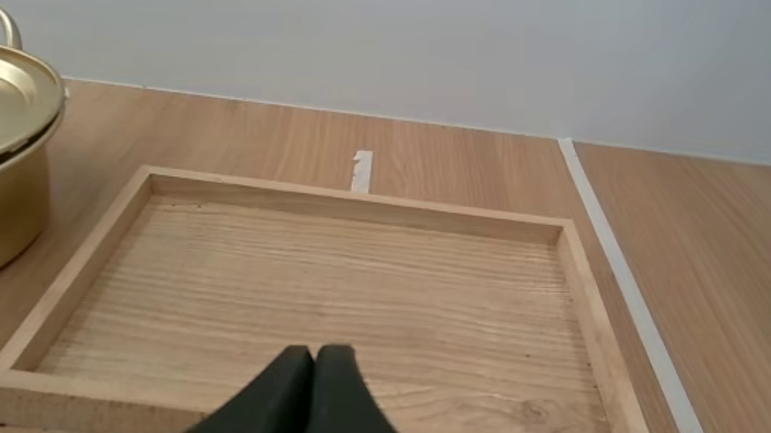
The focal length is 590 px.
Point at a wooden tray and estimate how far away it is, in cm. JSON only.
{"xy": [468, 311], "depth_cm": 30.1}
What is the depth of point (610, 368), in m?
0.262
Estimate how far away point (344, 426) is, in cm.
8.1
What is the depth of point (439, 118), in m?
0.486
